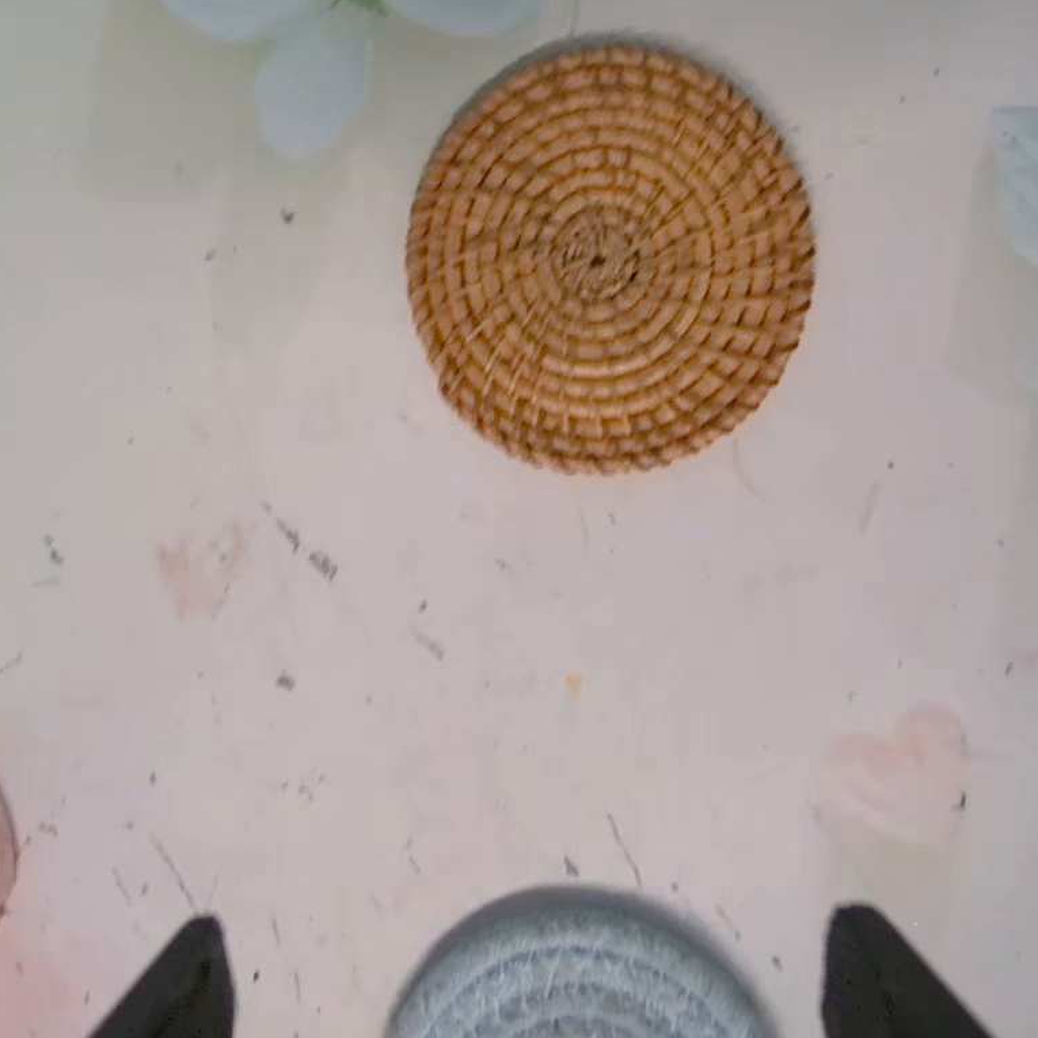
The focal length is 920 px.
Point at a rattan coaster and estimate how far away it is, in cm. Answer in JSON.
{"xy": [607, 253], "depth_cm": 25.2}
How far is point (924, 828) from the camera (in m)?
0.23
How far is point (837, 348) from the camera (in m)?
0.24
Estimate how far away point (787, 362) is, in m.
0.25
